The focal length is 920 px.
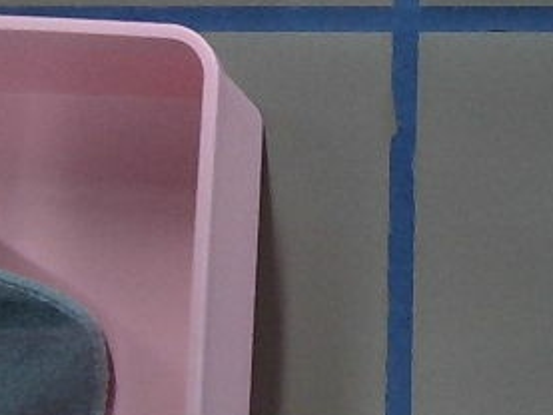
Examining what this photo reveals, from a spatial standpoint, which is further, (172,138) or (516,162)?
(172,138)

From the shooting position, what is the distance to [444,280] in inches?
13.93

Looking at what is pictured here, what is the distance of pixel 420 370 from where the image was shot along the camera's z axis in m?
0.356

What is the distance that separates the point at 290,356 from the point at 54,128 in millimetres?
129

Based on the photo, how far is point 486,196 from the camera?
0.350 m

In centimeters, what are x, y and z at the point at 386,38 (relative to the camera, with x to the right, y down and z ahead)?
(4.3, -6.6, 35.7)

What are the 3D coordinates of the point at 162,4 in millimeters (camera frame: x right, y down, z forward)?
(-45, -81, 374)

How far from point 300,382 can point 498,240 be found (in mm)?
94

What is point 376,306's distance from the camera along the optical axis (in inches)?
14.12

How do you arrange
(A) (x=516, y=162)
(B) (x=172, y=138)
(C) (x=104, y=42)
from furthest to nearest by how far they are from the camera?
(B) (x=172, y=138)
(A) (x=516, y=162)
(C) (x=104, y=42)

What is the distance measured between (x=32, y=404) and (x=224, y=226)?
0.374ft

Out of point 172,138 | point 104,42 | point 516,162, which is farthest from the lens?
point 172,138

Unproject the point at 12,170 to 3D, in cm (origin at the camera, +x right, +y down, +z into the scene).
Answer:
(-10.3, -1.5, 38.4)

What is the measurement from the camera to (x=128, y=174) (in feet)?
1.231

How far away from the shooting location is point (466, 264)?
0.352 m

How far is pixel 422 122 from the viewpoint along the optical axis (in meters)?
0.355

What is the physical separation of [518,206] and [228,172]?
120 mm

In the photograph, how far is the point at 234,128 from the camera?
306 millimetres

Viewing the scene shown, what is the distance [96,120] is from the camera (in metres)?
0.377

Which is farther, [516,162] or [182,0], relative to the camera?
[182,0]

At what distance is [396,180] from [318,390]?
3.41 inches

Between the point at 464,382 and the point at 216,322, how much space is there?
0.381ft
